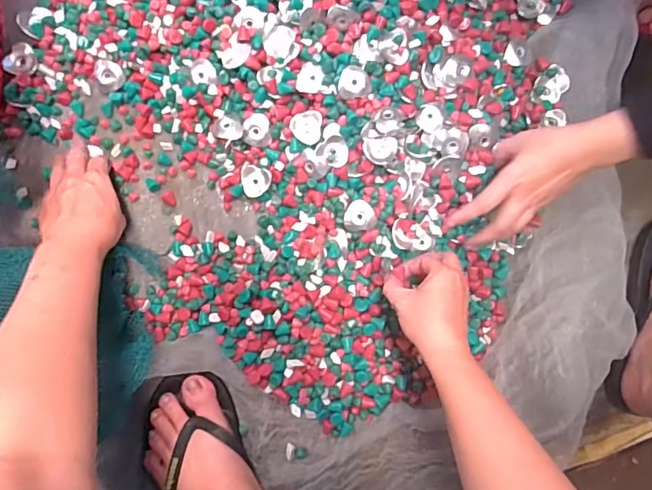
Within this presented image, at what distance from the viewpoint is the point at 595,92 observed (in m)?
0.580

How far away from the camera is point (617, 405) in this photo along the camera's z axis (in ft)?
1.877

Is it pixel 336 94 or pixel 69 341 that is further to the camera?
pixel 336 94

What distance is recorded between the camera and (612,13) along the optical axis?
0.563 metres

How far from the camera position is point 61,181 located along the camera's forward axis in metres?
0.483

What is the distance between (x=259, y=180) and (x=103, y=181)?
0.159 m

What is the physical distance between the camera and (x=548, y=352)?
0.494 metres

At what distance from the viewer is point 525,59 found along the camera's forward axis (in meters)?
0.580

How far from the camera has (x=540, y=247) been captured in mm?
558

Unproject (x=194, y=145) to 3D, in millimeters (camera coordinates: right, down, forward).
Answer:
(-151, -115, 564)

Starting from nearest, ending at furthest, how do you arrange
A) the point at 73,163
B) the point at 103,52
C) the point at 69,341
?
the point at 69,341 < the point at 73,163 < the point at 103,52

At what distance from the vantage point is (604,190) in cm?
55.0

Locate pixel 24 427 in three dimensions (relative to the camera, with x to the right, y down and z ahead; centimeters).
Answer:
(-17.5, 10.5, 29.5)

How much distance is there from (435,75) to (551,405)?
367 millimetres

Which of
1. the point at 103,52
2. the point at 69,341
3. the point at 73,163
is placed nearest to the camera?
the point at 69,341

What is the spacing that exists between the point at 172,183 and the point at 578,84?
19.73 inches

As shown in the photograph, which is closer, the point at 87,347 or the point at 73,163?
the point at 87,347

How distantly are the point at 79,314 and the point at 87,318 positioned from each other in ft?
0.035

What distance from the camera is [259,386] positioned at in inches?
21.15

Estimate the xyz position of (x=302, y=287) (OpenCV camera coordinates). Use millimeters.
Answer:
(-25, 45, 539)

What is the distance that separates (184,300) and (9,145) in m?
0.264

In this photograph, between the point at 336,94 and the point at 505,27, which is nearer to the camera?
the point at 336,94

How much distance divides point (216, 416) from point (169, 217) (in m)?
0.220
